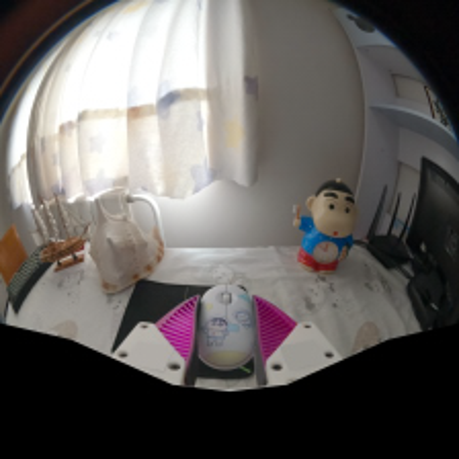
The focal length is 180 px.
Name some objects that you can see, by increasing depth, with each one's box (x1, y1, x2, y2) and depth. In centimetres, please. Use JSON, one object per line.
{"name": "black mouse pad", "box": [113, 281, 254, 379], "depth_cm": 32.3}
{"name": "white pitcher", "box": [90, 191, 164, 293], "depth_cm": 32.7}
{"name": "cartoon boy figurine", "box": [293, 178, 357, 273], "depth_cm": 33.3}

